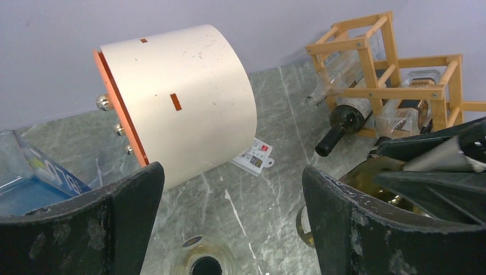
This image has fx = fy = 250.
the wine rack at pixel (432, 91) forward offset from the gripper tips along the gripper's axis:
9.5 inches
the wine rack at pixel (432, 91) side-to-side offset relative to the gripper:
right by 12.6 inches
